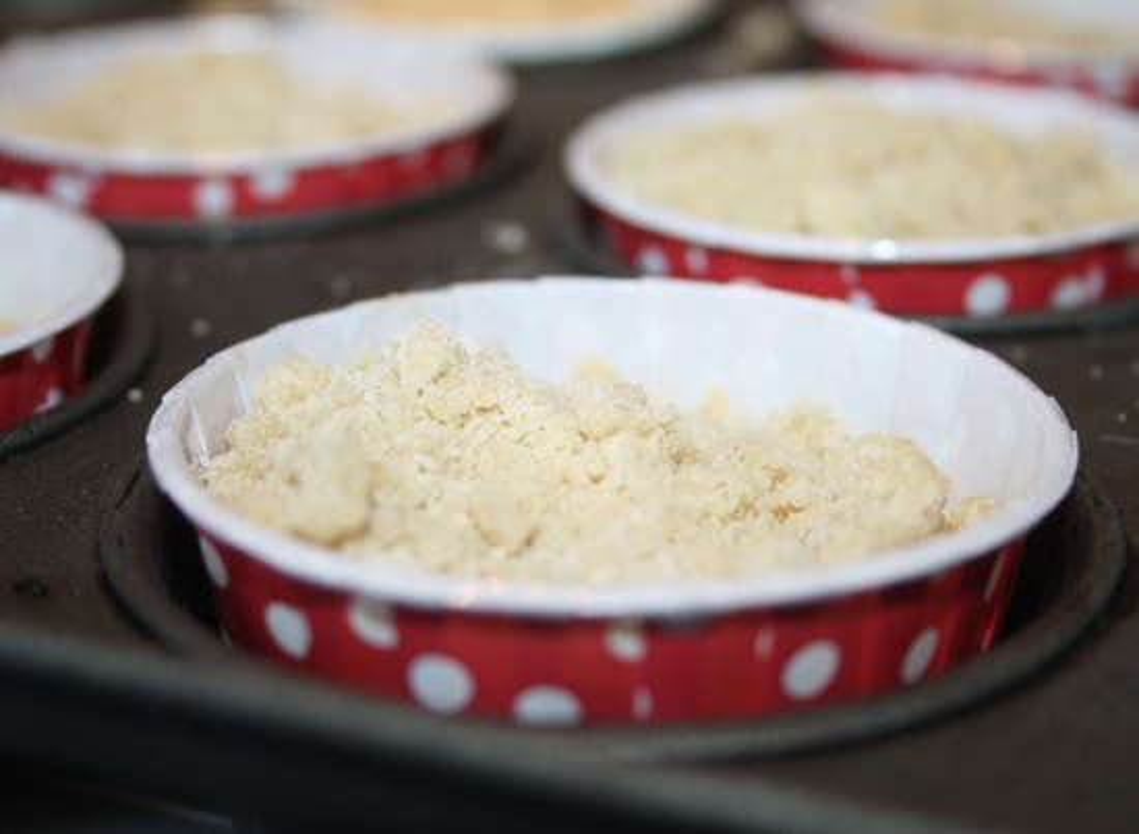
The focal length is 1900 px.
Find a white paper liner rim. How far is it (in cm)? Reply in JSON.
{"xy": [578, 592], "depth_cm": 14.0}
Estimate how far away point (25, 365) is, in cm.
19.4
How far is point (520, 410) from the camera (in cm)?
17.1
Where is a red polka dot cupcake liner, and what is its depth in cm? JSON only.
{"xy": [645, 619], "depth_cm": 14.1}
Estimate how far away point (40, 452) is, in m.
0.20
